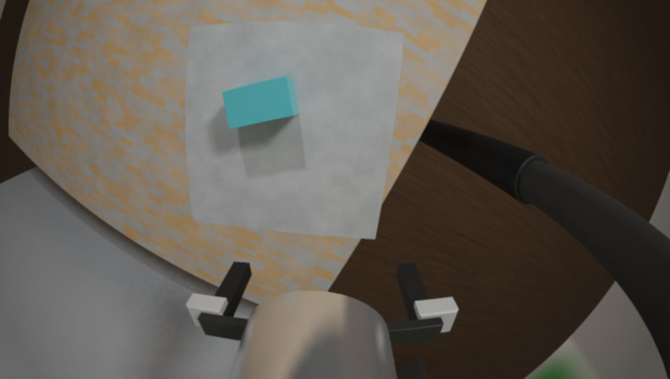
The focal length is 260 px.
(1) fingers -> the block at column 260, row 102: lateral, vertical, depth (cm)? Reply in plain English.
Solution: That's 7.9 cm left, 10.5 cm up and 15.7 cm forward.
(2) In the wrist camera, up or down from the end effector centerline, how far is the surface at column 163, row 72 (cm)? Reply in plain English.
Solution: Roughly 16.9 cm up.
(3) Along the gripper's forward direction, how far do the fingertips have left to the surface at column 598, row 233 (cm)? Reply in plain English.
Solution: 1.2 cm ahead.
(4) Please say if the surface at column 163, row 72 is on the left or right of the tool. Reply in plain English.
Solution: Pretty sure it's left.
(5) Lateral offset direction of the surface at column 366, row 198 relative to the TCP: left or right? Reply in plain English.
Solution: Should be right.
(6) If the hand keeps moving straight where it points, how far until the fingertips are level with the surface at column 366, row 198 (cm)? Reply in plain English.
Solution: Approximately 21.2 cm.
